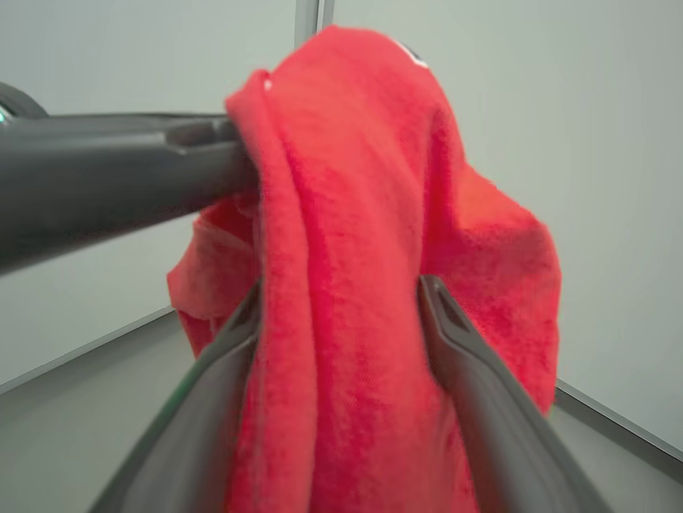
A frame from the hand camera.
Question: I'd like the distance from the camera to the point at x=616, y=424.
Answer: 69.6 centimeters

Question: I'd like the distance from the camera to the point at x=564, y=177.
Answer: 58.0 centimeters

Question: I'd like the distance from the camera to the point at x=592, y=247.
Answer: 58.4 centimeters

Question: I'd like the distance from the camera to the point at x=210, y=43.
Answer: 58.3 centimeters

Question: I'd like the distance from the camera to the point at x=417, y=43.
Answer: 65.3 centimeters

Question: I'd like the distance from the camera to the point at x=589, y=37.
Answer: 49.7 centimeters

